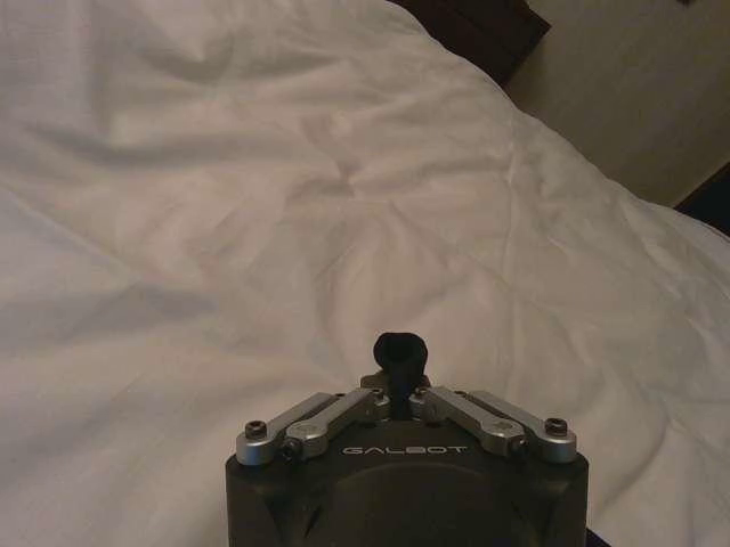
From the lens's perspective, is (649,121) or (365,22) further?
(649,121)

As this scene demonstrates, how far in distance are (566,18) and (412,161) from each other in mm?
3005

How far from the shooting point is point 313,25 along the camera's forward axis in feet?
2.017

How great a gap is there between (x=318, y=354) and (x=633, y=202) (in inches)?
47.94

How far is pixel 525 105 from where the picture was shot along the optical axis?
10.078ft

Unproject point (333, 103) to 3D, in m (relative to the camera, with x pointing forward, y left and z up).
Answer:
(0.497, 0.039, 0.197)

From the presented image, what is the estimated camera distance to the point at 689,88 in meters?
2.845

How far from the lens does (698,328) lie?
0.673 meters

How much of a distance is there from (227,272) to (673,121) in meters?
3.578

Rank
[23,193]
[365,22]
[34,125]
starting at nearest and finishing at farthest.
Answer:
[23,193], [34,125], [365,22]

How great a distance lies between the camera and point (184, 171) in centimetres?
28.4

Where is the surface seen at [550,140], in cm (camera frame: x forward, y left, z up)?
(116.0, -46.8, 36.3)

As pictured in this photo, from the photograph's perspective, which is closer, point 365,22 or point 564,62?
point 365,22

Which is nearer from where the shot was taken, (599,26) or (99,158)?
(99,158)

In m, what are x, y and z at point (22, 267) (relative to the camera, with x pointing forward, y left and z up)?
(0.181, 0.141, 0.006)

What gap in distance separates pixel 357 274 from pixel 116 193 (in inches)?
5.76

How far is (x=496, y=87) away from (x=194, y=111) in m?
1.151

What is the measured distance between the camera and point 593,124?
306.7cm

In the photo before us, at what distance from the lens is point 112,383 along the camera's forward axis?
17.2cm

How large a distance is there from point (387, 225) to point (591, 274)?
0.334 m

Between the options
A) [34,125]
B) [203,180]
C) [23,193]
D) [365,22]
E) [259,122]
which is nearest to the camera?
[23,193]

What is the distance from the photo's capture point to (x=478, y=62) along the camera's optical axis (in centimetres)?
260.4

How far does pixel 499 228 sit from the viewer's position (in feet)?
1.589
